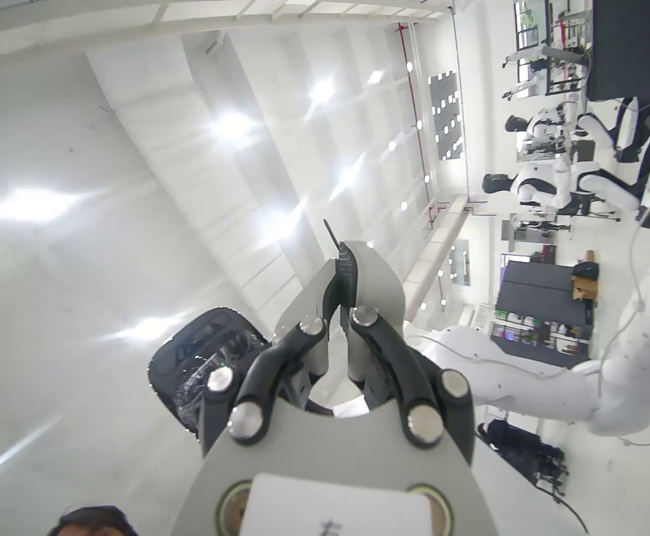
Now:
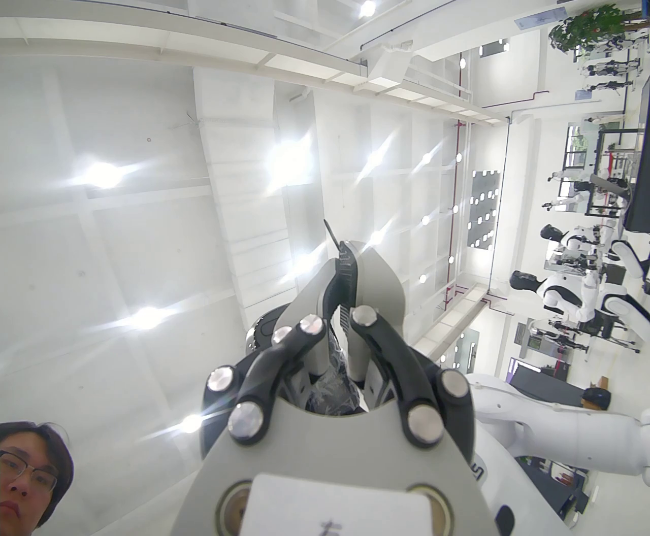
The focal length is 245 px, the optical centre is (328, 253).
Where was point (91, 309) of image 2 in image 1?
[90, 340]
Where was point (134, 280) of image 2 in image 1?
[119, 299]
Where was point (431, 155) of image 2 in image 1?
[380, 72]
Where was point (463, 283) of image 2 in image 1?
[444, 198]
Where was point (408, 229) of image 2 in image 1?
[376, 159]
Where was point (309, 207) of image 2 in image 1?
[268, 168]
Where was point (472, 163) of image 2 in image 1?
[424, 69]
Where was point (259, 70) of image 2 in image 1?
[157, 29]
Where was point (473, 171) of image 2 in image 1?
[428, 77]
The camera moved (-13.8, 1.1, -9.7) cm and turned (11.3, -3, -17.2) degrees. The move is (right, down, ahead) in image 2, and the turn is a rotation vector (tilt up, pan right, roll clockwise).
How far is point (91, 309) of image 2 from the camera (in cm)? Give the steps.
In image 1: (90, 340)
Lens distortion: too large to triangulate
Estimated depth ≈ 332.8 cm
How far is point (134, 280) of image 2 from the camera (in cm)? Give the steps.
In image 1: (119, 299)
Lens distortion: too large to triangulate
Estimated depth ≈ 367.4 cm
